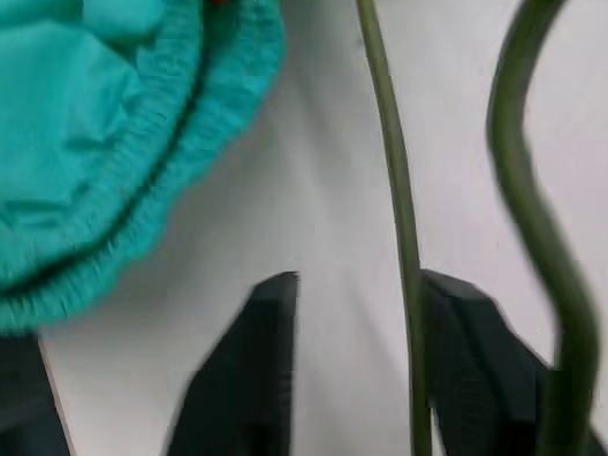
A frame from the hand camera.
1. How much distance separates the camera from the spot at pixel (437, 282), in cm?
Roughly 8.6 centimeters.
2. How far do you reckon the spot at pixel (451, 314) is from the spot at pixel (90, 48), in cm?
Straight line: 11.2 centimeters.
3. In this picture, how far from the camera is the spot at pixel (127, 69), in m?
The camera is 0.120 meters from the spot at pixel (127, 69).
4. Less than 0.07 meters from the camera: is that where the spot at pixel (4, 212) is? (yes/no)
no
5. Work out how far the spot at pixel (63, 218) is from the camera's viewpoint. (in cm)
About 11.6 centimeters from the camera.
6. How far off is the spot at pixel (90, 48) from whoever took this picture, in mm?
Maybe 122 millimeters.
